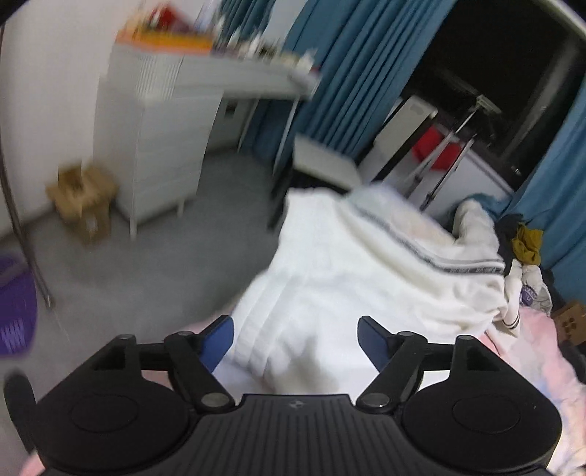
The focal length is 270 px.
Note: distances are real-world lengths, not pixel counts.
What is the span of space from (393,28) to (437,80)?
48.8cm

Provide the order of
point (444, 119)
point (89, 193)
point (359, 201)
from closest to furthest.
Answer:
point (359, 201) → point (89, 193) → point (444, 119)

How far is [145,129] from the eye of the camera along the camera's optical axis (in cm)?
82.1

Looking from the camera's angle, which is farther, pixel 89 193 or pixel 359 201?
pixel 89 193

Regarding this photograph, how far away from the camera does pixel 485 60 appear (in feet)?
3.95

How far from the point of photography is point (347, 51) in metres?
1.54

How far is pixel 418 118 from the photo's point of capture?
3.926ft

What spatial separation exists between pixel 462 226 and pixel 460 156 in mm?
408

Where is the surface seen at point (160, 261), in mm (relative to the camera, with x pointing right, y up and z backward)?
(-606, -30, -1129)

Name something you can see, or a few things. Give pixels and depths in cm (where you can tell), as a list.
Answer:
- cardboard box [82, 205]: 84.0 cm
- white garment [352, 271]
- pastel bedspread [538, 352]
- chair [322, 165]: 143.9 cm
- purple basket [15, 311]

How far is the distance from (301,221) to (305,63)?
1.67 m

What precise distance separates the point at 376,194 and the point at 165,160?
2.784 ft

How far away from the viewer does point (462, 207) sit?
139.5 cm

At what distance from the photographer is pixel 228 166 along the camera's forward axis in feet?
6.25

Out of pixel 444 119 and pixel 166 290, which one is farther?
pixel 444 119

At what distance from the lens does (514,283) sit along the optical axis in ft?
1.77

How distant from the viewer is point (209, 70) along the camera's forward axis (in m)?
0.86

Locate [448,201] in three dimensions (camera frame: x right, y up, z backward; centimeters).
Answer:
(106.6, 36.7, -167.7)
